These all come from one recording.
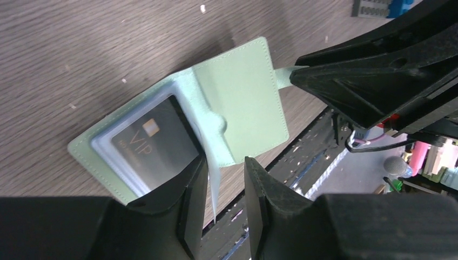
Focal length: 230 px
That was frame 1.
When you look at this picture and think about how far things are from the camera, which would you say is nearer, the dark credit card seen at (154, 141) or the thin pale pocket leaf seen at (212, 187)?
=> The dark credit card
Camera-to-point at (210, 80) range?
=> About 0.177 m
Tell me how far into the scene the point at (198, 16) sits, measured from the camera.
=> About 0.177 m
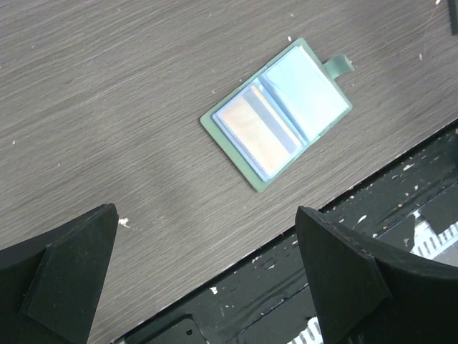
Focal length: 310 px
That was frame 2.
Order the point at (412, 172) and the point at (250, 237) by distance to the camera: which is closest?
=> The point at (250, 237)
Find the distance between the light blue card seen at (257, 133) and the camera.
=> About 0.338 m
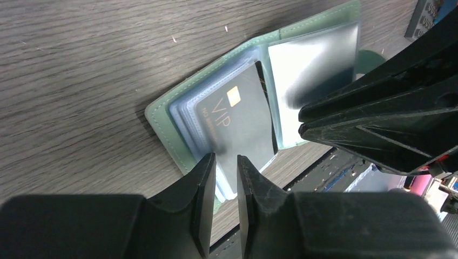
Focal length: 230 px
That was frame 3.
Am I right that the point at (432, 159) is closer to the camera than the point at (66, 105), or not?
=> Nope
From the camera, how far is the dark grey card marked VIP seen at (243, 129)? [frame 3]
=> About 0.159 m
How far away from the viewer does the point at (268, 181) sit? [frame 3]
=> About 0.097 m
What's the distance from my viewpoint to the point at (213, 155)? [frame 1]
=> About 0.218 m
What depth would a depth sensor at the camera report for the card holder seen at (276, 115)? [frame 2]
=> About 0.343 m
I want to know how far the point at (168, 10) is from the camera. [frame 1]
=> About 0.161 m
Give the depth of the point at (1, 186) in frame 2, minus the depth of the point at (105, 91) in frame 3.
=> 0.166 m
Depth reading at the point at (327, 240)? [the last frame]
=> About 0.030 m
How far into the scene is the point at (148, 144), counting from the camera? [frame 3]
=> About 0.134 m
